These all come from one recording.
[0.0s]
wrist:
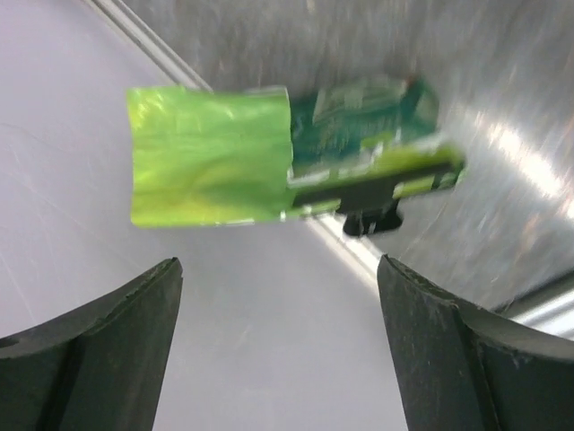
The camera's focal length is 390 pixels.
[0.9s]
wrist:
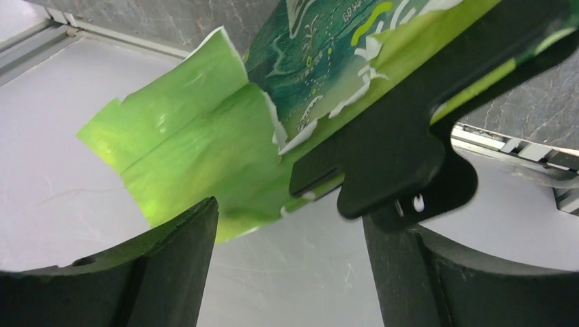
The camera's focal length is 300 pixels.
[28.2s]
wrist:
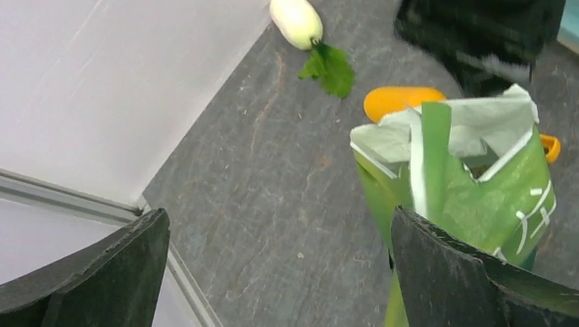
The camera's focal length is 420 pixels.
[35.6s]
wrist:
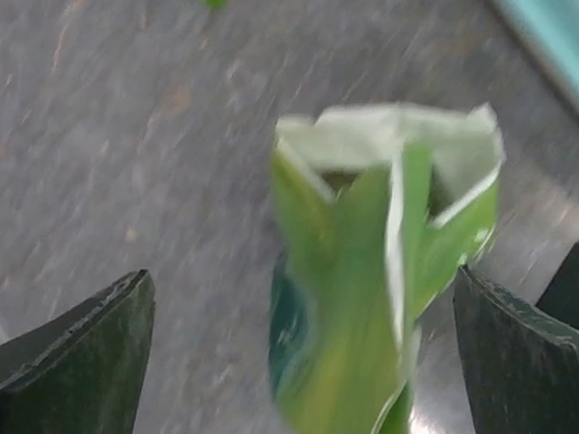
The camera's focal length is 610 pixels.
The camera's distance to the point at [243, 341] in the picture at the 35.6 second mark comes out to 53 centimetres.
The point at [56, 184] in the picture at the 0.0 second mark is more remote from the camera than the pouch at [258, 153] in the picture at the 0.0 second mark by 6 centimetres.
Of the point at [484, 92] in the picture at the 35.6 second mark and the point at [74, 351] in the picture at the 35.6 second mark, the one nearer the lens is the point at [74, 351] in the picture at the 35.6 second mark.
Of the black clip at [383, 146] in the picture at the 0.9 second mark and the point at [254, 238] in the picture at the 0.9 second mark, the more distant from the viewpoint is the point at [254, 238] in the picture at the 0.9 second mark.
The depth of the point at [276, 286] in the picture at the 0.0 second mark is 44 centimetres.
